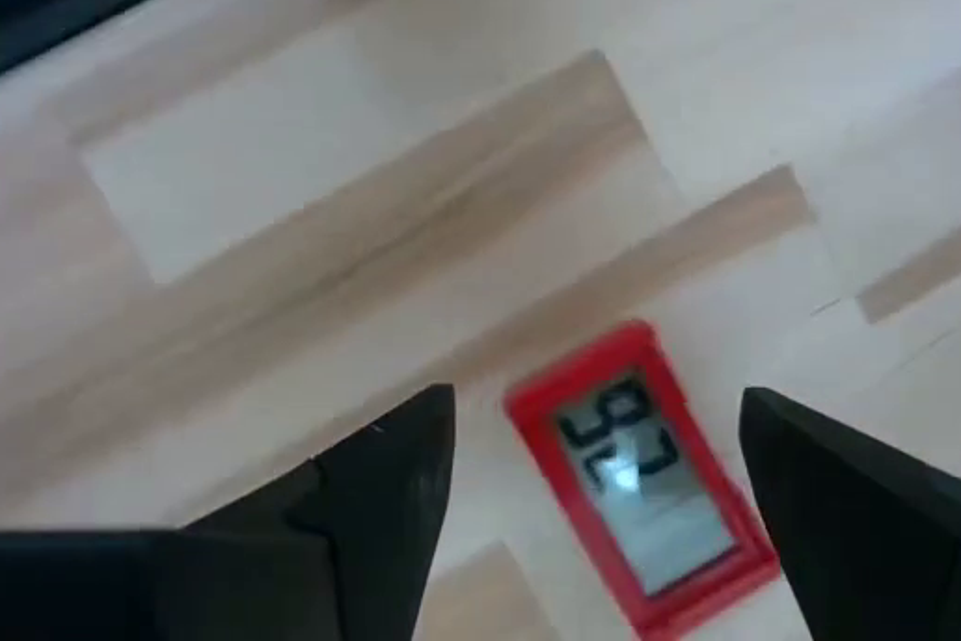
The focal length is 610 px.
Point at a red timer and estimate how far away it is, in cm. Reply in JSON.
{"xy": [656, 507], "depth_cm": 13.9}
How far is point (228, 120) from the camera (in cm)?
13.0
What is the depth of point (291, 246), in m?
0.132
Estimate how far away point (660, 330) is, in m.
0.138
